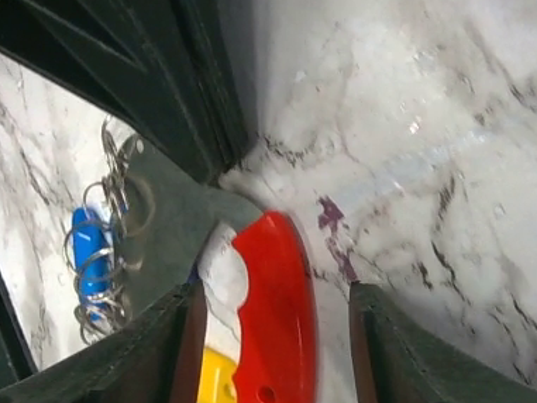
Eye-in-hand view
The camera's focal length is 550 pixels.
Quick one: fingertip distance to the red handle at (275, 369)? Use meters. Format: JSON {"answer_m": 0.035}
